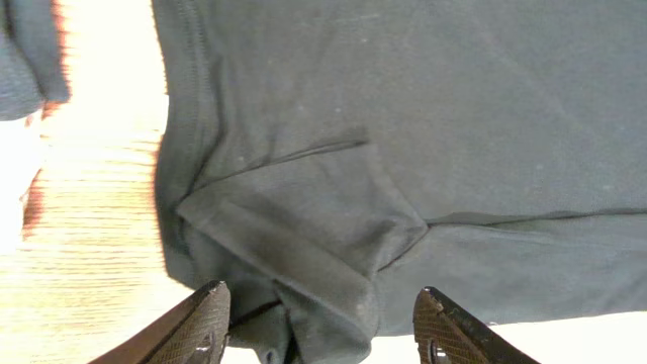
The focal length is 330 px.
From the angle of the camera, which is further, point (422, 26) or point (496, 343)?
point (422, 26)

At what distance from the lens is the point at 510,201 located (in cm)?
29.4

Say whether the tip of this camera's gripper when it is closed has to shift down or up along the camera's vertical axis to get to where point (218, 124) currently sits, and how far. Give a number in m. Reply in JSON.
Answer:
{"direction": "up", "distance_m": 0.074}

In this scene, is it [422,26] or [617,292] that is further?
[617,292]

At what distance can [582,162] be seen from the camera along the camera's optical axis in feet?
1.019

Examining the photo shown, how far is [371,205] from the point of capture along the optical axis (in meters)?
0.262

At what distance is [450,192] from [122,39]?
0.267 metres

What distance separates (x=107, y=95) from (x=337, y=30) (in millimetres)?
164

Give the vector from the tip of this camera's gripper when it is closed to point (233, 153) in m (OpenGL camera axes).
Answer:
(-0.064, 0.055, -0.138)

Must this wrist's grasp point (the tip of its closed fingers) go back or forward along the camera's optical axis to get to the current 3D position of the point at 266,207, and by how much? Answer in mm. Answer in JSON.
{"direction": "forward", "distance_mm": 147}

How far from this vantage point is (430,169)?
0.272 meters

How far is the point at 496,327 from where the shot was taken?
30.3 cm

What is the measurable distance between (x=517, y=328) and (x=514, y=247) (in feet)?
0.263

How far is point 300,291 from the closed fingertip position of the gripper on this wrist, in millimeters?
134

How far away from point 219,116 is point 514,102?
0.811 feet

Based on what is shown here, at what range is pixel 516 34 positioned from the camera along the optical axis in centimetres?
28.1

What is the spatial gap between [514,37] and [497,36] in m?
0.017

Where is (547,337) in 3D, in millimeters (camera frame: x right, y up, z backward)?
(219, -152, -319)

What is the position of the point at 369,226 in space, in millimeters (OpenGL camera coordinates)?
(36, -35, -263)

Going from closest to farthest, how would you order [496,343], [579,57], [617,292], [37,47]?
[496,343] → [37,47] → [579,57] → [617,292]

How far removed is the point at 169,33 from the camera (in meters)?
0.217

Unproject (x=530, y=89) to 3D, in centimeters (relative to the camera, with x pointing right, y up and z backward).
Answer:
(18.2, 8.3, -28.9)

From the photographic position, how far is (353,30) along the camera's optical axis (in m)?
0.247

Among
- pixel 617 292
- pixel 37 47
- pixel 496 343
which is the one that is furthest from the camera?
pixel 617 292

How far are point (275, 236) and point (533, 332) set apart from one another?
0.886 feet

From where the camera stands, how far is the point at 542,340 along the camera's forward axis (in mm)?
318
